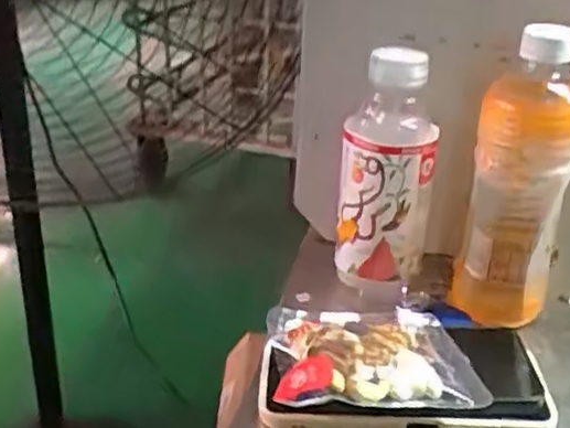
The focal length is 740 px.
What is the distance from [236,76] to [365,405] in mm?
1633

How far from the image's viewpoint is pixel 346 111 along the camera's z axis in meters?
0.53

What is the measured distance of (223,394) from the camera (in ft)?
4.57

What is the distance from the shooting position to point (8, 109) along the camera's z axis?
2.922 ft

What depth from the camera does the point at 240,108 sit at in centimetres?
191.2

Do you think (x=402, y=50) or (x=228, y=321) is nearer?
(x=402, y=50)

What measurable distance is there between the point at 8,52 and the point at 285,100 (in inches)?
40.32

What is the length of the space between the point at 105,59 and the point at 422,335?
1.435ft

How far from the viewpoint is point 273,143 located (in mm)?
1931

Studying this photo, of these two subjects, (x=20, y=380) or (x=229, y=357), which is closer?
(x=229, y=357)

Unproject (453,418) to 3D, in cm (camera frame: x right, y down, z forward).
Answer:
(9.5, 11.5, 41.5)

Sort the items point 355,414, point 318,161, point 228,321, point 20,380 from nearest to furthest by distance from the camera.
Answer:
1. point 355,414
2. point 318,161
3. point 228,321
4. point 20,380

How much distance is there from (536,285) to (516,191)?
0.252 ft

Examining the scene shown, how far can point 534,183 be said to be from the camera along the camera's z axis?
465mm

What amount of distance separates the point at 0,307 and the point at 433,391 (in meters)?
1.79

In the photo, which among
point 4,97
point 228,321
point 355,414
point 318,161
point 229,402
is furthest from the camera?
point 228,321

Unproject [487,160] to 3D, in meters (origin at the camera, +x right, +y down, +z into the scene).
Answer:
(0.129, -0.034, 0.466)

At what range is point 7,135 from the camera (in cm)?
90.3

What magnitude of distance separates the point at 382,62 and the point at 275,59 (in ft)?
4.05

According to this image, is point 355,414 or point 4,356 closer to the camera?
point 355,414

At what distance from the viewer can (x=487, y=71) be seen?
21.89 inches

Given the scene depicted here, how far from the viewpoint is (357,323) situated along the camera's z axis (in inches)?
17.87

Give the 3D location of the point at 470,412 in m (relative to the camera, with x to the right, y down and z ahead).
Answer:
(0.102, 0.109, 0.407)
